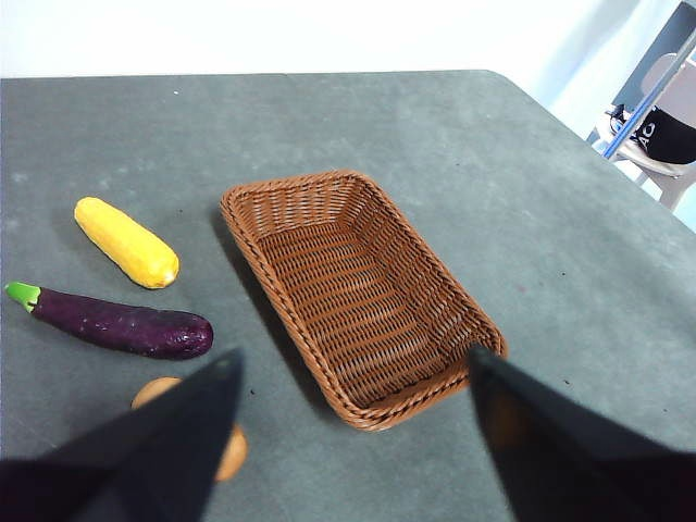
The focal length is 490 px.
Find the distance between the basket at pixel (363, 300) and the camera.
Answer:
Its depth is about 54.3cm.
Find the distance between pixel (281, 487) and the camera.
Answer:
Its depth is about 39.3cm.
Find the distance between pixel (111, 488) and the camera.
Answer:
Its depth is about 7.2cm.
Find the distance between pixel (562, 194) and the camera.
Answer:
Its depth is about 84.2cm.
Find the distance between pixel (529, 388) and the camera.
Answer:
Its depth is about 10.2cm.
